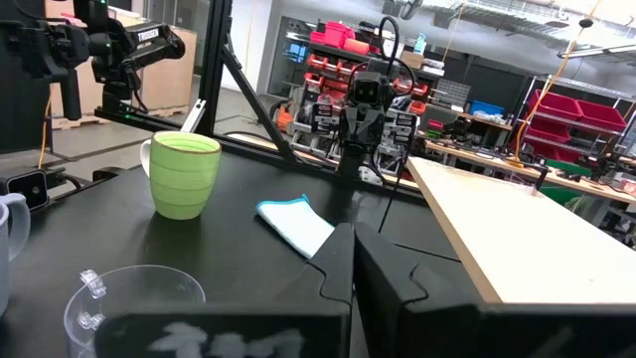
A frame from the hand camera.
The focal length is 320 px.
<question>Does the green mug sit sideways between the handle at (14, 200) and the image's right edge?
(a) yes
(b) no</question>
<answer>(a) yes</answer>
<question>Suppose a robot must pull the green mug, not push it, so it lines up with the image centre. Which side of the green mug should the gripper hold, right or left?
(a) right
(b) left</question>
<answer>(a) right</answer>
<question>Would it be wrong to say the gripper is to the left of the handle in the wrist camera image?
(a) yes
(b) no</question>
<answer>(a) yes</answer>
